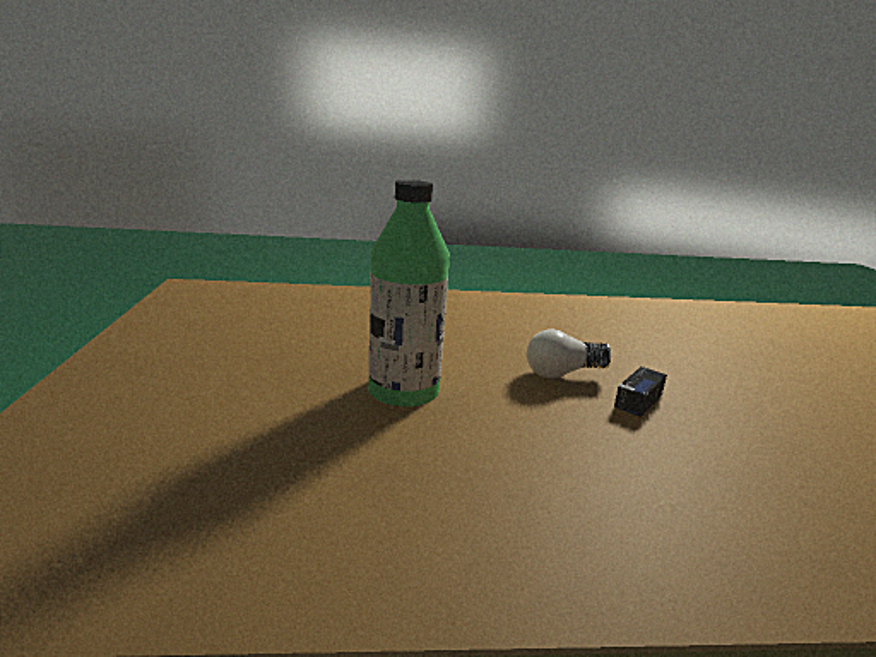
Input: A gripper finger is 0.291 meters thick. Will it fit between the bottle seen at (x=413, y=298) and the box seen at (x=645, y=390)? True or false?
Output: false
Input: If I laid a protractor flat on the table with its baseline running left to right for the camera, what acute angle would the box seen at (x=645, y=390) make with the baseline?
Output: roughly 52°
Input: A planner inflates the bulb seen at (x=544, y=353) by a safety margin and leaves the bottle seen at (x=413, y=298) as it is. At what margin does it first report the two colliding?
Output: roughly 0.091 meters
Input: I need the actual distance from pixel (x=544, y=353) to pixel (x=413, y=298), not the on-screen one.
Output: roughly 0.152 meters
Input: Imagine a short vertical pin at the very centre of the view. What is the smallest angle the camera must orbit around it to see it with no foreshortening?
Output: roughly 22°
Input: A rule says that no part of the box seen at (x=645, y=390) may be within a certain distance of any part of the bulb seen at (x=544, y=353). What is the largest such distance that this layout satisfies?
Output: roughly 0.025 meters
